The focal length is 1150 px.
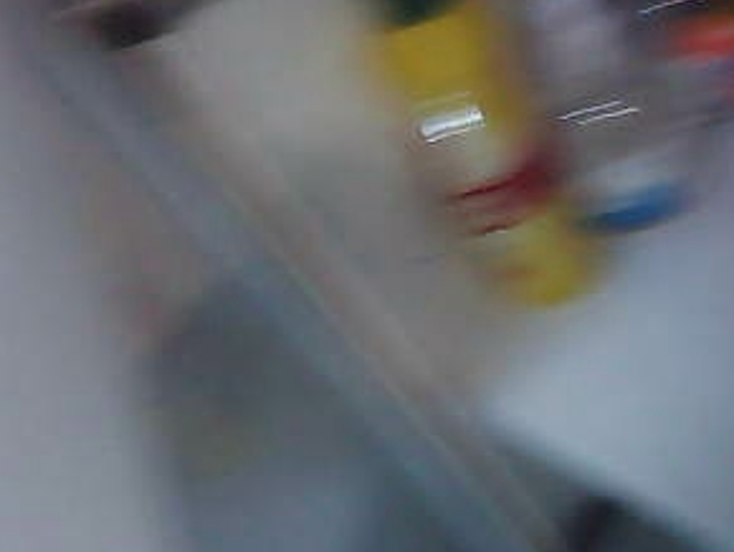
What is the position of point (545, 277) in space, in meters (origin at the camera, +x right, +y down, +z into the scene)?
(0.097, 0.000, 0.621)

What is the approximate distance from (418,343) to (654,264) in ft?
0.458

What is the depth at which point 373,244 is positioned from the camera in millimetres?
588

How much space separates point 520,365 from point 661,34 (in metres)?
0.192

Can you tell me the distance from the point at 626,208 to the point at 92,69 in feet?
1.010

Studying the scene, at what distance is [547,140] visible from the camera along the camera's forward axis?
56.9cm

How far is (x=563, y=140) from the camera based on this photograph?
58.8 centimetres

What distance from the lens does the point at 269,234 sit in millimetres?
530

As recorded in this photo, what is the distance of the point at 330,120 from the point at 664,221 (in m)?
0.218

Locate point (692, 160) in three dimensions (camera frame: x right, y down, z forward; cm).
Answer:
(18.1, -6.5, 63.2)

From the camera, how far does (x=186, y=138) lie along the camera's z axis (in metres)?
0.482

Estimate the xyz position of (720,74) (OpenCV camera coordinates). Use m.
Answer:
(0.193, -0.111, 0.623)

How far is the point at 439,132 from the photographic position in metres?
0.539

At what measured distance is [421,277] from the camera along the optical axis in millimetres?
625

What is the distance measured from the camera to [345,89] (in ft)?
1.767

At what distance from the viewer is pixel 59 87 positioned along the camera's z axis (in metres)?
0.411
